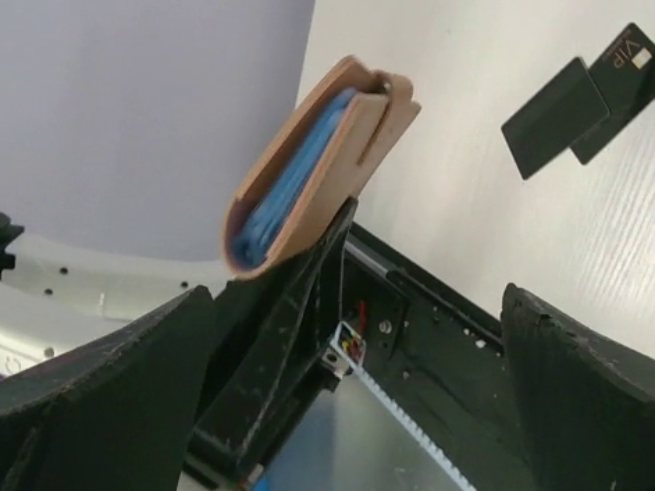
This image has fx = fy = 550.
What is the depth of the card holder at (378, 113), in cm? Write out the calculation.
Actual size ~ 8.8 cm
Edge pixels: (235, 276), (385, 72)
Apparent size = sqrt((385 - 235)**2 + (276 - 72)**2) = 253 px
Distance = focal length * actual size / apparent size = 550 * 8.8 / 253 = 19.1 cm
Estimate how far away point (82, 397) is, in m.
0.08
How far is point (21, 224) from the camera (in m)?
0.70
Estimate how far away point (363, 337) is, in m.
0.59
